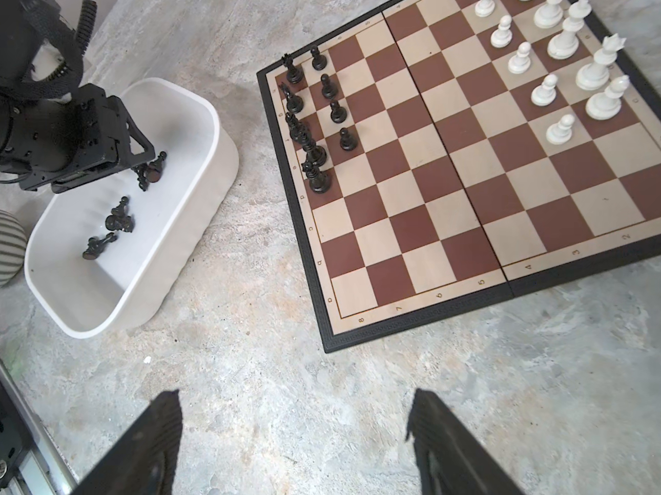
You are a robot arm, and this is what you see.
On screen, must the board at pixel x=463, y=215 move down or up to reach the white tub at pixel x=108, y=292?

Down.

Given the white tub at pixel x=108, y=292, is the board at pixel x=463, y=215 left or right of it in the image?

Right.

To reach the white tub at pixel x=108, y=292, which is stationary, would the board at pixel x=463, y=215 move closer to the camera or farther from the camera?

Farther.

